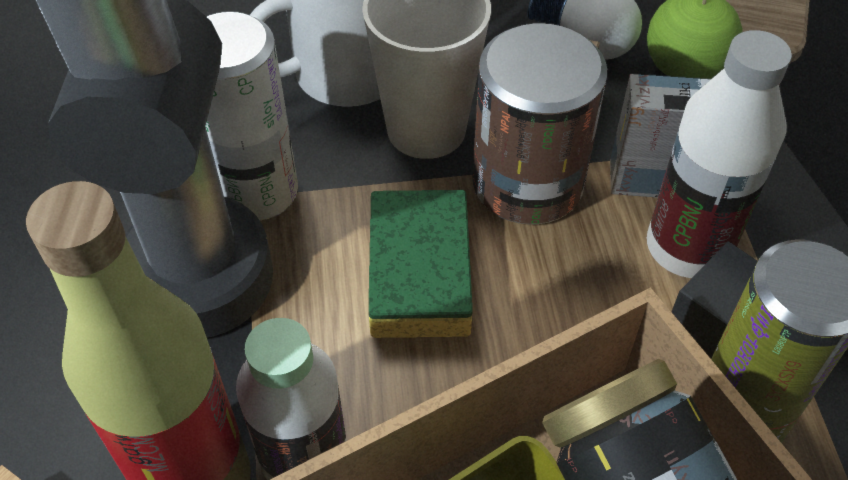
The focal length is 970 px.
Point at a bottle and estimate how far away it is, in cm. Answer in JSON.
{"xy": [288, 397], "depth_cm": 44.8}
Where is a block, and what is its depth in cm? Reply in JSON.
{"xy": [713, 296], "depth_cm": 54.3}
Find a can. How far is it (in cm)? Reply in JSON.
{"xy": [251, 119], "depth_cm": 55.3}
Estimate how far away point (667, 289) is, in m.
0.598
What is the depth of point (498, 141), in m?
0.574
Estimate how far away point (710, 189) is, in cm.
53.7
